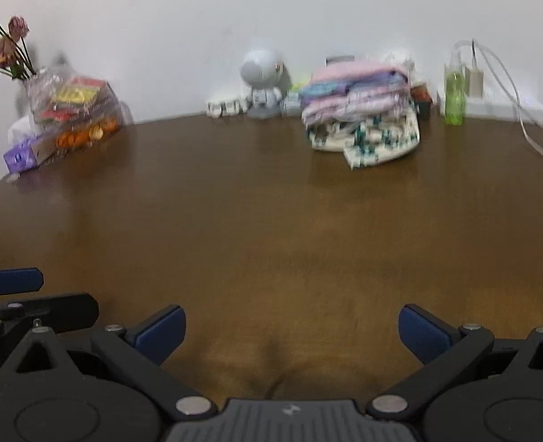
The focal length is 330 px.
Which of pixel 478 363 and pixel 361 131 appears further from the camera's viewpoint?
pixel 361 131

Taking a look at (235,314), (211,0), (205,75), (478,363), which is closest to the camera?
(478,363)

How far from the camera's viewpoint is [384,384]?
0.19 metres

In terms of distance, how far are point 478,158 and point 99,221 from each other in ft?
1.75

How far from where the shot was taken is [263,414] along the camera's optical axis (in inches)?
2.10

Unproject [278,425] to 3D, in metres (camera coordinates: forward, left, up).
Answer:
(0.051, -0.001, -0.035)

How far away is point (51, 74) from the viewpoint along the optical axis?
0.70 metres

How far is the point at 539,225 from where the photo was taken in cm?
26.6

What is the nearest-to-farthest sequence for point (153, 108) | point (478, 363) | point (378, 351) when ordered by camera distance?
point (478, 363) < point (378, 351) < point (153, 108)

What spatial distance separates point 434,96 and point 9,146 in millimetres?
1106

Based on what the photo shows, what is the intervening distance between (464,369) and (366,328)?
172 mm

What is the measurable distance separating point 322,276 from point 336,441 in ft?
0.78

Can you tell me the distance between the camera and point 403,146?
405mm

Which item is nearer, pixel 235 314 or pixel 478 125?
pixel 235 314

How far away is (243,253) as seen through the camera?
322 millimetres

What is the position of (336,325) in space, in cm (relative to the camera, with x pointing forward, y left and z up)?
(23.6, -4.7, -7.7)

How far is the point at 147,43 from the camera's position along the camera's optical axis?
0.70 meters

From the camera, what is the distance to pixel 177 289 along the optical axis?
0.30 m

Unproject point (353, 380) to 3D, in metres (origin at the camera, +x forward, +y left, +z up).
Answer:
(0.197, -0.053, -0.104)

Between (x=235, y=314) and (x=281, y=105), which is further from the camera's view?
(x=281, y=105)

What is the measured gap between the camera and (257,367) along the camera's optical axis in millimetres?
219

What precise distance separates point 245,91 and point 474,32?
1.613ft

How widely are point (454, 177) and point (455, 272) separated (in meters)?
0.16
